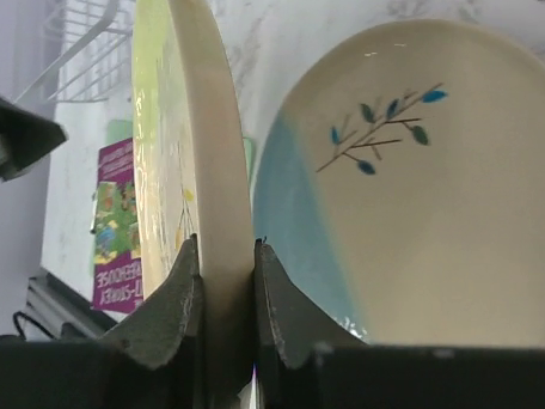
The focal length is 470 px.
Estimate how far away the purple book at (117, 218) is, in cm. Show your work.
True span ≈ 19.4 cm
Edges: (117, 142), (117, 311)
Apparent span = 311 - 142 = 169 px
Depth = focal length * true span / apparent span = 470 * 19.4 / 169 = 54.0 cm
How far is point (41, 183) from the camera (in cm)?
86.2
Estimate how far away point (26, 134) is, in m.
0.32
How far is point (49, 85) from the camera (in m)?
0.85
